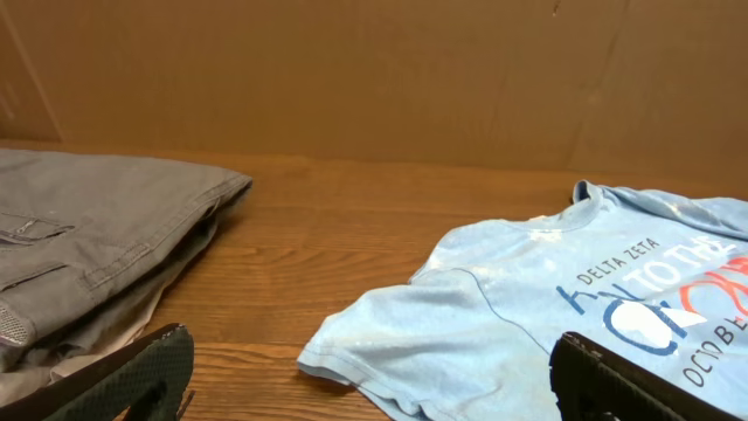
Prompt: When adding a border on one side to centre the grey garment @ (99, 212), which side is left without a border, right or left?
Response: right

Prompt: If we cropped this photo down to only its right half, would the part of the light blue T-shirt @ (622, 270) still be in it?
Response: yes

